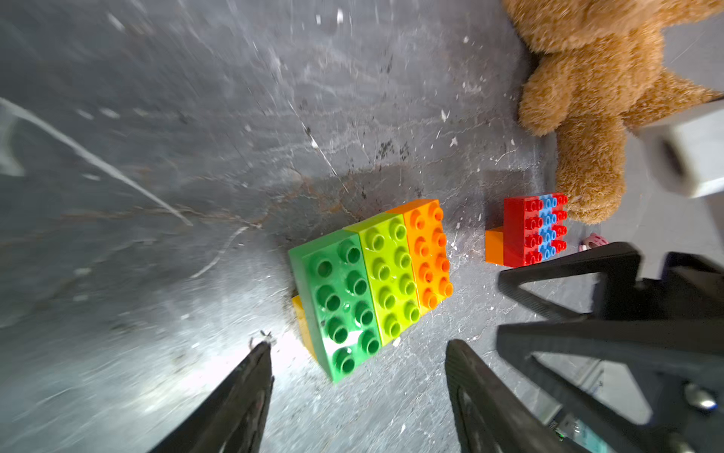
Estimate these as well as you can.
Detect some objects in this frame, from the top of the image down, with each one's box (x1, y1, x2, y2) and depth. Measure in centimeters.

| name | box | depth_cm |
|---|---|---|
| brown teddy bear | [503, 0, 724, 223] | 27.2 |
| green yellow orange toy block | [388, 199, 453, 315] | 15.6 |
| green yellow orange toy block | [344, 213, 420, 346] | 14.0 |
| green yellow orange toy block | [289, 230, 381, 382] | 12.0 |

